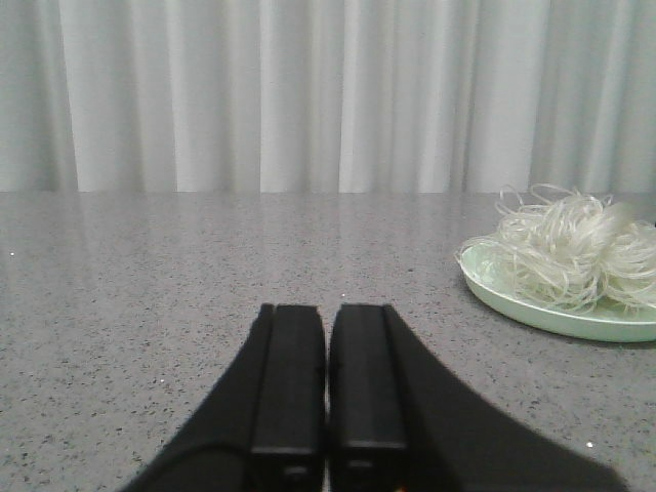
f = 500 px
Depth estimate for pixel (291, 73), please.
Approximately 75.9 cm

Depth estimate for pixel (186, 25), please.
Approximately 72.8 cm

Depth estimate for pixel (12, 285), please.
Approximately 43.7 cm

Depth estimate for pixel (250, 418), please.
Approximately 7.4 cm

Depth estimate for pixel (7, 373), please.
Approximately 30.8 cm

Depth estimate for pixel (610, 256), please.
Approximately 36.0 cm

